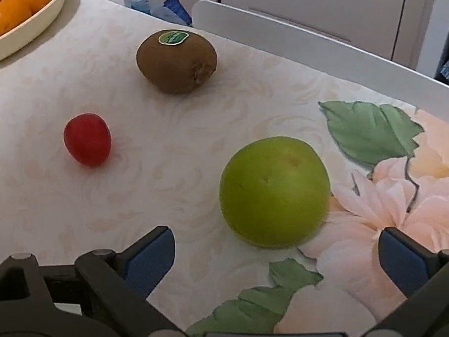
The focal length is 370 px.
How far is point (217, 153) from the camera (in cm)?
22.1
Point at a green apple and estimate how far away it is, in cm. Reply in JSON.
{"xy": [274, 191], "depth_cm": 15.6}
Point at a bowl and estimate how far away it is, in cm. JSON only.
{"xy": [36, 30], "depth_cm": 30.6}
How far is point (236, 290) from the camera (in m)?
0.16
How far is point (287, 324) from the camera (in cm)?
15.3
